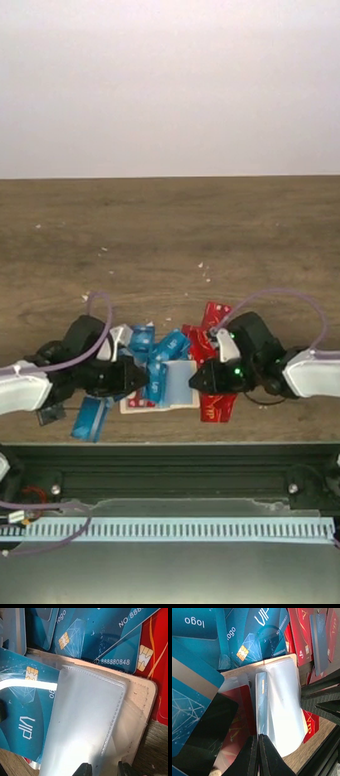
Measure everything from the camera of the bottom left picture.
- finger-to-sleeve at [80, 733] gap: 3 centimetres.
